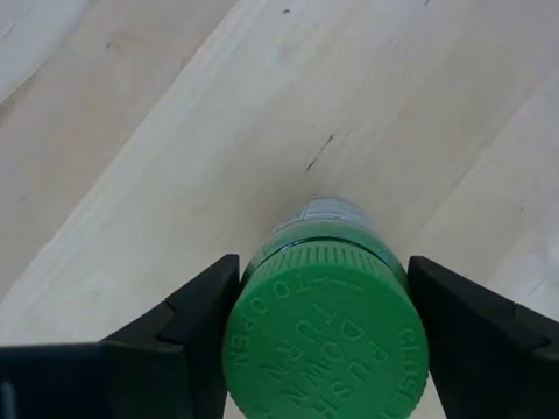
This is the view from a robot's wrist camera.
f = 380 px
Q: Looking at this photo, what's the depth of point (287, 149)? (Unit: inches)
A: Depth: 7.2 inches.
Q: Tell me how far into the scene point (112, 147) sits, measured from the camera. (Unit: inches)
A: I'd estimate 6.9 inches.
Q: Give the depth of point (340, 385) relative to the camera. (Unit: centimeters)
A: 7.9 centimeters.
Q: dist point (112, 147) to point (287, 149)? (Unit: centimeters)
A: 8.1 centimeters
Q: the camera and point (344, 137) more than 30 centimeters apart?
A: no
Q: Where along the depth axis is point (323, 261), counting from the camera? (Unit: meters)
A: 0.078 meters or so.
